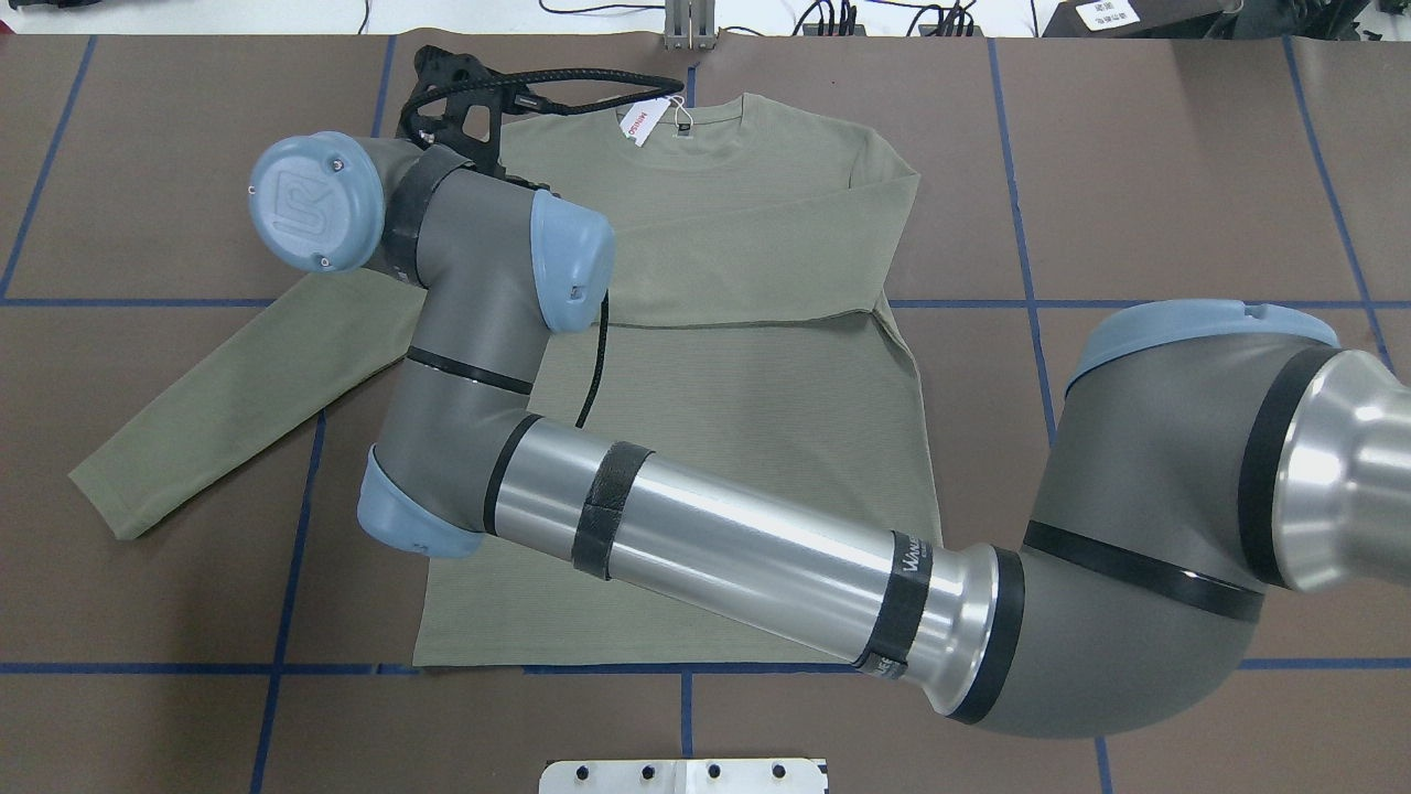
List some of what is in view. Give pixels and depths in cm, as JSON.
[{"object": "olive green long-sleeve shirt", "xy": [752, 318], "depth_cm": 88.8}, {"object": "white base plate", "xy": [692, 774], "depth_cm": 70.4}, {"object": "aluminium frame post", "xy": [690, 24], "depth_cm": 99.0}]
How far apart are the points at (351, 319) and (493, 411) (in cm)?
54.3
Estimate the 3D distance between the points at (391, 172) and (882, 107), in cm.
74.1
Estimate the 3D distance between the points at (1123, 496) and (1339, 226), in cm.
83.9
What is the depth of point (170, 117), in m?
0.98
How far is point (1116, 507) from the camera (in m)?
0.38
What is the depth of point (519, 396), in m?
0.45
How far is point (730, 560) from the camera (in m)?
0.41
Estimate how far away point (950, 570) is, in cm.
40.7
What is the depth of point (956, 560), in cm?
41.3
